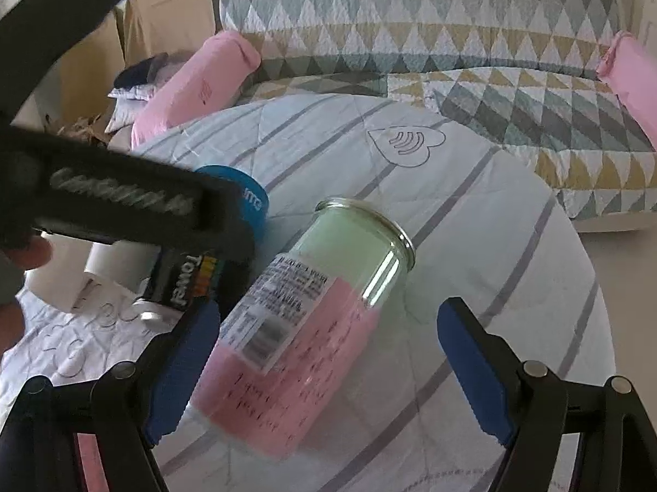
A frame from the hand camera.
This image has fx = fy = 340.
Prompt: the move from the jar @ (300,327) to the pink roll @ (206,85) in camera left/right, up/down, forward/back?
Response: Left: 35.2 cm, then up: 43.8 cm, then forward: 78.7 cm

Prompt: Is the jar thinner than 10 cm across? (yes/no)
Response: Yes

